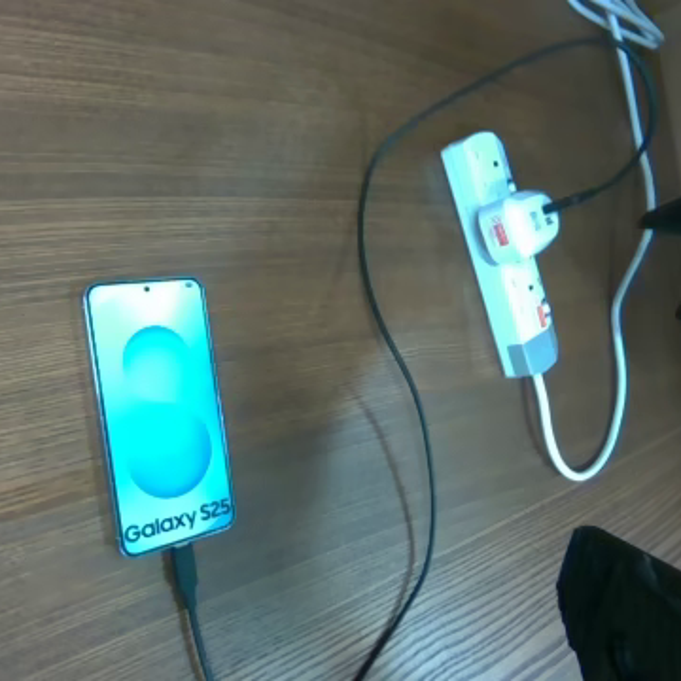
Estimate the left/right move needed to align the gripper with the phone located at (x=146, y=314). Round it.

left by 0.07 meters

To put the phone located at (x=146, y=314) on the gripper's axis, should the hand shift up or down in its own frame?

down

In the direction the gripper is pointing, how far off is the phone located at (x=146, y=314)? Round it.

0.24 meters

